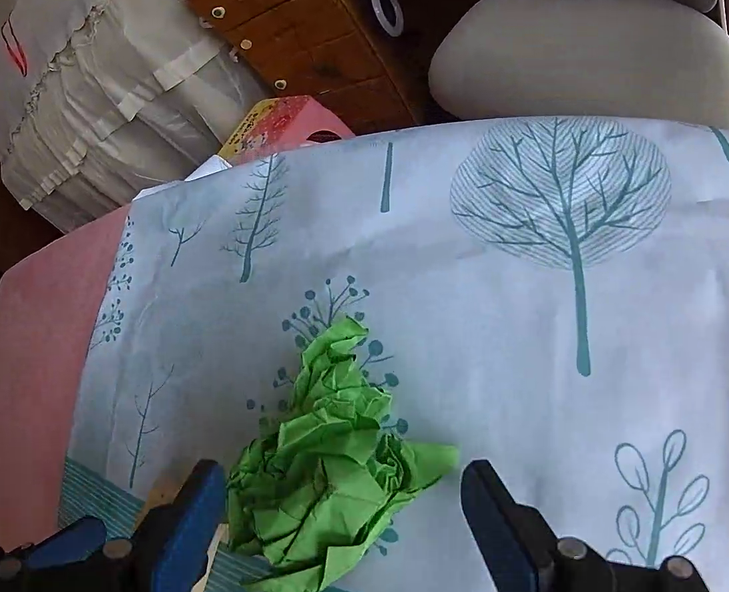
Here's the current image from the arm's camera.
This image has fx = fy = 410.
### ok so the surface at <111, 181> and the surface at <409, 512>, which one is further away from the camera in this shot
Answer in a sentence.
The surface at <111, 181> sits farther back.

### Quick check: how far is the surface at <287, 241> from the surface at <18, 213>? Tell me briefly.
Roughly 3032 mm in a straight line.

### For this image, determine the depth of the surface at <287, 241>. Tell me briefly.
203 mm, roughly.

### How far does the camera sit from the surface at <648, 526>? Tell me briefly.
Close to 87 mm.

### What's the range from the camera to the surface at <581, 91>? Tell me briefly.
415 mm from the camera.

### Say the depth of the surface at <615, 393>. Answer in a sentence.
The camera is 110 mm from the surface at <615, 393>.

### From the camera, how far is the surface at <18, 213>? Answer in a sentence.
It's 2038 mm away.

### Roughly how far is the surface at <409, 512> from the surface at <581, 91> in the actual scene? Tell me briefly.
Roughly 515 mm in a straight line.

